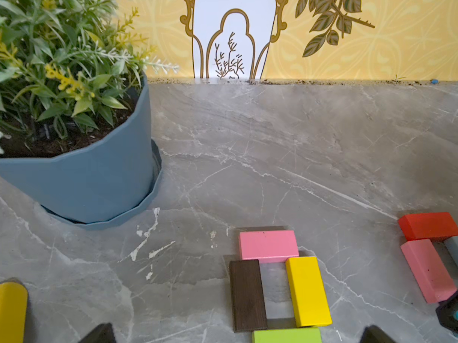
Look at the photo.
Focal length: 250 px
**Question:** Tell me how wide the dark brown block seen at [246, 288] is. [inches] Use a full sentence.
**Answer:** The estimated width of the dark brown block seen at [246, 288] is 1.1 inches.

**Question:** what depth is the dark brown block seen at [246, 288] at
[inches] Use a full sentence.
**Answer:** The dark brown block seen at [246, 288] lies at roughly 9.4 inches from the camera.

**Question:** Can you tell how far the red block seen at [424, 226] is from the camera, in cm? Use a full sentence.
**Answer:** In this image, the depth of the red block seen at [424, 226] is roughly 29.4 centimetres.

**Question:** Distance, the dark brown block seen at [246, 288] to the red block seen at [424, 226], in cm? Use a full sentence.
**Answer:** The dark brown block seen at [246, 288] and the red block seen at [424, 226] sit about 22.3 centimetres from each other.

